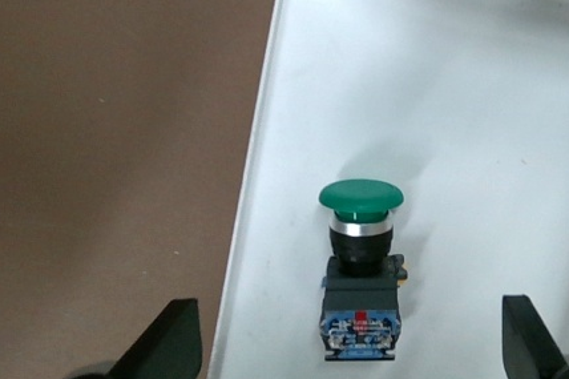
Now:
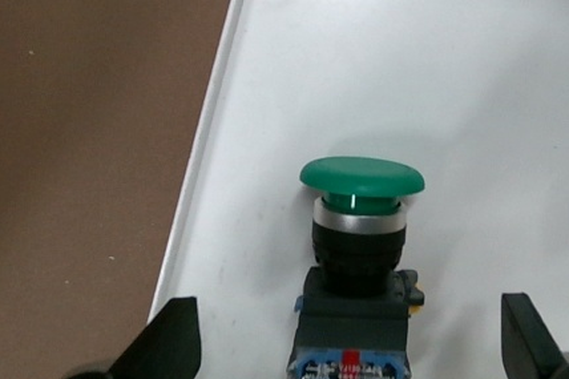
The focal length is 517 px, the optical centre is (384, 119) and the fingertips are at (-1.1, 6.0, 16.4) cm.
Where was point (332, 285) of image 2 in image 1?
[345, 269]
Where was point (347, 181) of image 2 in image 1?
[350, 203]
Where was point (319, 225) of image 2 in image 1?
[333, 230]
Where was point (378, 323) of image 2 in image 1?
[377, 293]
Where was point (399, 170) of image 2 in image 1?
[386, 190]
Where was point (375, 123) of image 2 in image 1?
[368, 153]
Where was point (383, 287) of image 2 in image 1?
[380, 268]
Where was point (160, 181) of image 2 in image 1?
[208, 192]
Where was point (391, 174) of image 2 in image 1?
[380, 194]
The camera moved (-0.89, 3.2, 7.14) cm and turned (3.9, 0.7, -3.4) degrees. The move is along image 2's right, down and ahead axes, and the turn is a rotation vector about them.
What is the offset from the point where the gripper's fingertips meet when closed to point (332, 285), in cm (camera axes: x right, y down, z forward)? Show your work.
Same point in image 1: (345, 269)
Lens distortion: small
With the camera's turn undone = (345, 269) rotated by (-3.9, -0.7, 3.4) degrees = (328, 305)
Parallax in y = 305 - 285 = 20 px
Pixels from centre = 305 - 119 = 186 px
Depth = (focal length × move down - pixels from centre × move ahead) / parallax = (517 × 3.2 - 186 × 7.14) / 20 = (1654.4 - 1328.04) / 20 = 326.36 / 20 = 16.3 cm
Right of the camera = (x - centre x) × depth / focal length = (332 - 384) × 16.3 / 517 = -1.6 cm
Down from the camera = (y - centre y) × depth / focal length = (285 - 119) × 16.3 / 517 = 5.2 cm
Offset = (right, down, depth) - fingertips = (-1.6, 5.2, 16.3) - (-1.1, 6.0, 16.4) = (-0.5, -0.8, -0.1) cm
Between the fingers? yes
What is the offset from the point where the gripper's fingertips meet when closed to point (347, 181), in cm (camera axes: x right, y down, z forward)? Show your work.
Same point in image 1: (350, 203)
Lens distortion: small
With the camera's turn undone = (350, 203) rotated by (-3.9, -0.7, 3.4) degrees = (337, 237)
Parallax in y = 237 - 181 = 56 px
Pixels from centre = 237 - 119 = 118 px
Depth = (focal length × move down - pixels from centre × move ahead) / parallax = (517 × 3.2 - 118 × 7.14) / 56 = (1654.4 - 842.52) / 56 = 811.88 / 56 = 14.5 cm
Right of the camera = (x - centre x) × depth / focal length = (347 - 384) × 14.5 / 517 = -1.0 cm
Down from the camera = (y - centre y) × depth / focal length = (181 - 119) × 14.5 / 517 = 1.7 cm
Offset = (right, down, depth) - fingertips = (-1.0, 1.7, 14.5) - (-1.1, 6.0, 16.4) = (0.1, -4.3, -1.9) cm
Between the fingers? no
